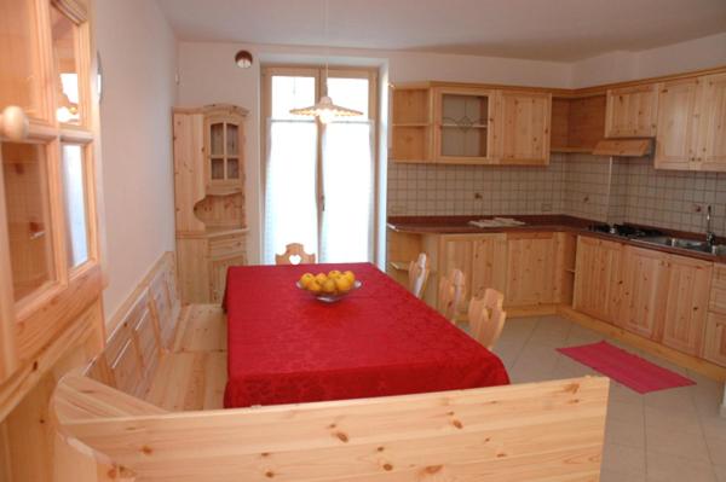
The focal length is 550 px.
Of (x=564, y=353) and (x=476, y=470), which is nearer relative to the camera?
(x=476, y=470)

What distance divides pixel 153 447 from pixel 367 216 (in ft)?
14.7

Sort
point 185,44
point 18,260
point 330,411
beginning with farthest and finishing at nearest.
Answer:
point 185,44 → point 330,411 → point 18,260

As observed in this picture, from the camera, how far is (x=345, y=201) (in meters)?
5.69

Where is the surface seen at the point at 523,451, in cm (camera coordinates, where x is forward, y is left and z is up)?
(166, -49, -64)

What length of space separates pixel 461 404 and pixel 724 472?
192cm

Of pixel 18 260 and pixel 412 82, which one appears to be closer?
pixel 18 260

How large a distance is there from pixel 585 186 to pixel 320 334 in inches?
167

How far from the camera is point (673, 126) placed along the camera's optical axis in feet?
14.1

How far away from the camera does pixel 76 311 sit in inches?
36.1

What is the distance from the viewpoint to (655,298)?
166 inches

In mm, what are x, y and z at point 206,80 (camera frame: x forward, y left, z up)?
(5043, 1448, 1487)

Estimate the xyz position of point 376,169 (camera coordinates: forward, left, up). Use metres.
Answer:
(5.80, -0.15, 0.76)

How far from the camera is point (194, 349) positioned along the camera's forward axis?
2.93m

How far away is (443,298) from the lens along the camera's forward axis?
2.93 metres

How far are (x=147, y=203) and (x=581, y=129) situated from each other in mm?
4355

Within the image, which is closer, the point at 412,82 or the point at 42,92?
the point at 42,92

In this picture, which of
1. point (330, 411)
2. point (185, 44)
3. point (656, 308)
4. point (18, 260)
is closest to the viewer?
point (18, 260)

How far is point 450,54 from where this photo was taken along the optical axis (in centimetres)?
542

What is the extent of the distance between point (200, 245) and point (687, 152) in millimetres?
3906

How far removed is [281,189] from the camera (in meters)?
5.54

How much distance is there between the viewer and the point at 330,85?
5.59 m

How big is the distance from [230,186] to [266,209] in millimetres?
788
